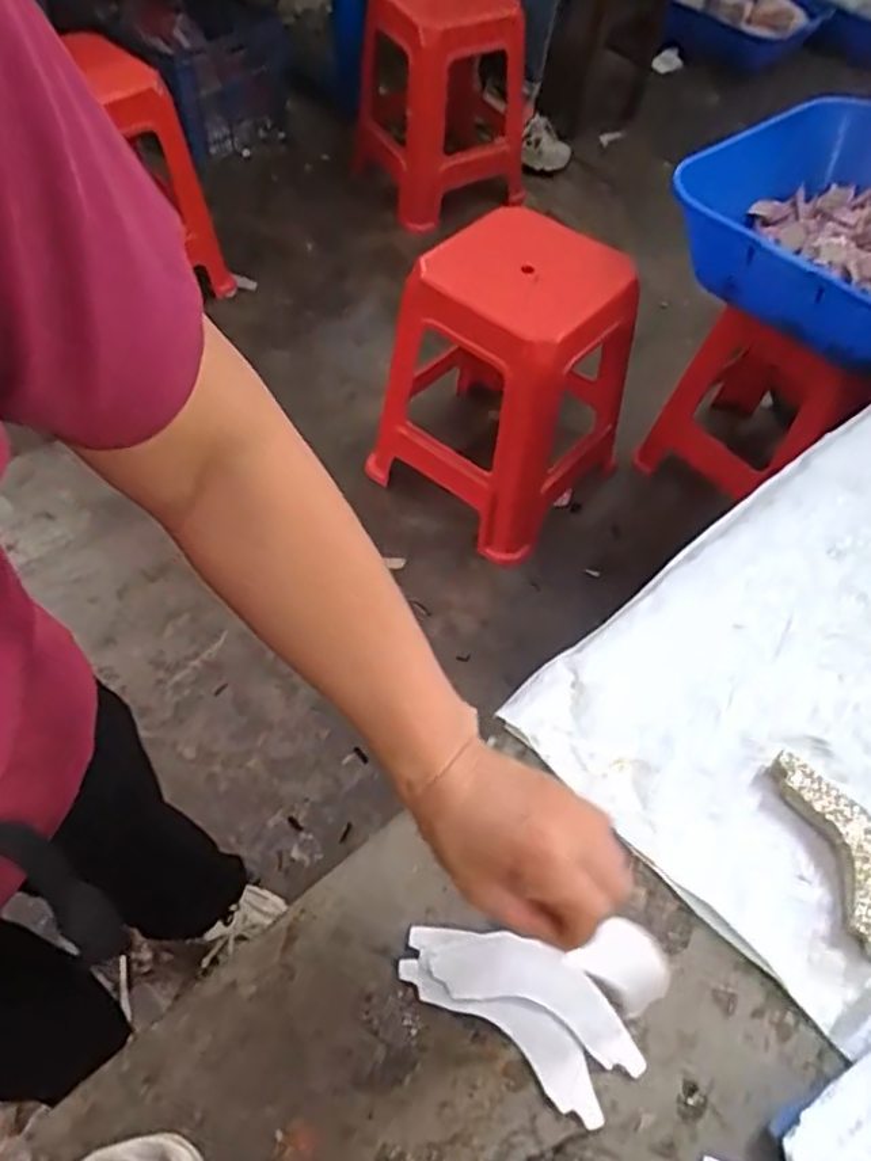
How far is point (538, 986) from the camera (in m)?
0.46
